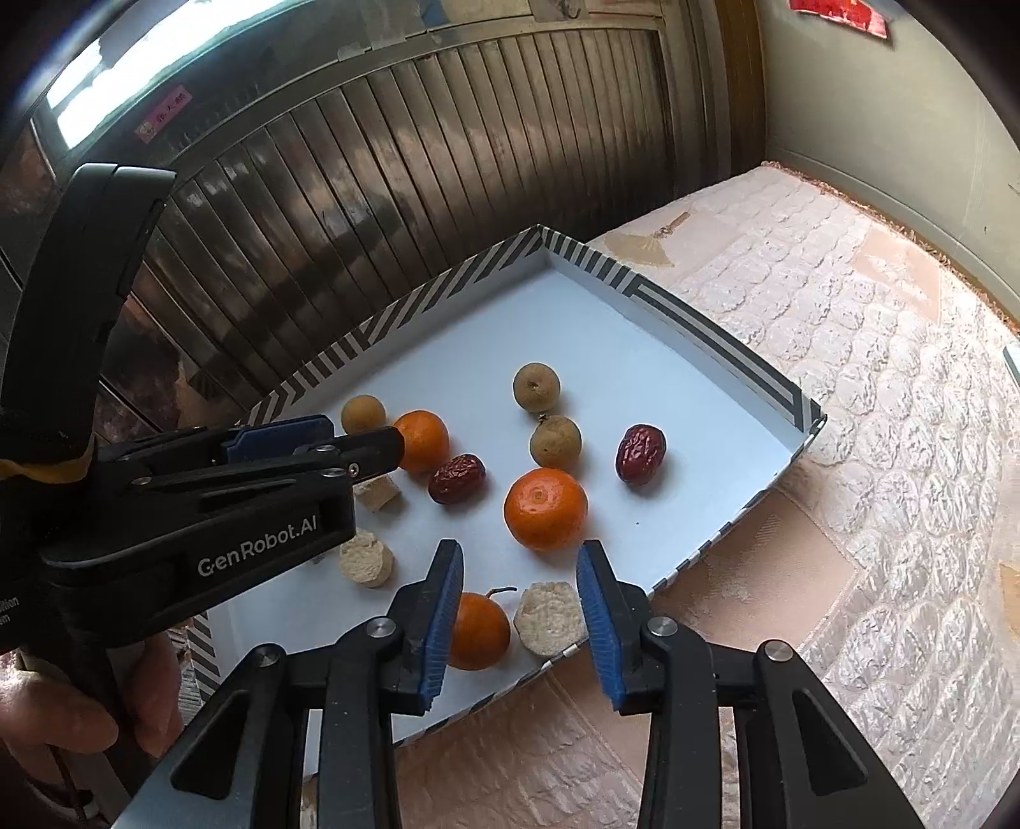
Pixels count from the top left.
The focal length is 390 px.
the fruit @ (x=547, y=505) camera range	0.149m
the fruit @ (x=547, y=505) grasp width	0.032m
